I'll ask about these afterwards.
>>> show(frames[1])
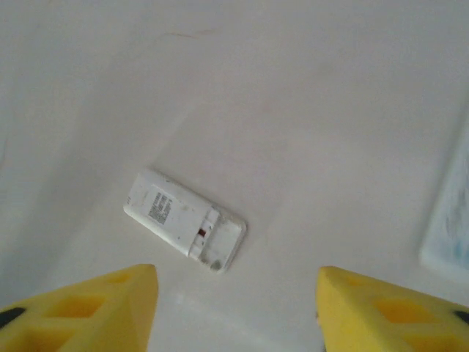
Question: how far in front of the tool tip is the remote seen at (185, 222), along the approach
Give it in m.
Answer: 0.152

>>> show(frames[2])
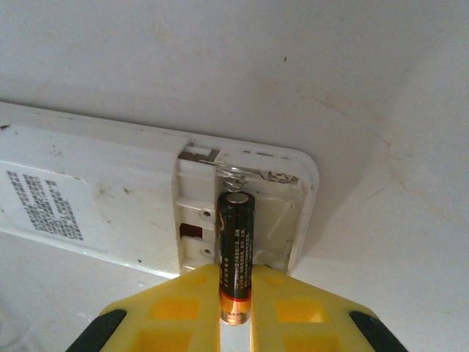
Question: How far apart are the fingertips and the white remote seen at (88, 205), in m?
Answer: 0.052

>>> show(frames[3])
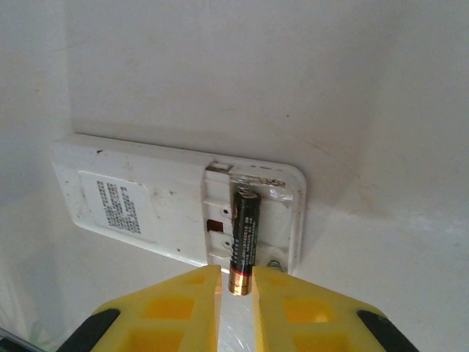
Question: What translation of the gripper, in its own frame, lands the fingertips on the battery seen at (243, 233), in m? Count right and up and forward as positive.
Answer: [0.003, 0.003, 0.020]

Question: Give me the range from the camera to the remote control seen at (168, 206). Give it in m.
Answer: 0.119

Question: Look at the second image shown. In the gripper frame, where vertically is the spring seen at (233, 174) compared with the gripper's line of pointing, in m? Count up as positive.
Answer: 0.040

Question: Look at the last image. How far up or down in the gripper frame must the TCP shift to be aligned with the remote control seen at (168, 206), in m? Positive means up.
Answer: 0.008

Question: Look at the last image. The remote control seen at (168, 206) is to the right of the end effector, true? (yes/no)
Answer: no

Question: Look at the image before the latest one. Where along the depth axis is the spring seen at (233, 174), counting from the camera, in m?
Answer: 0.073

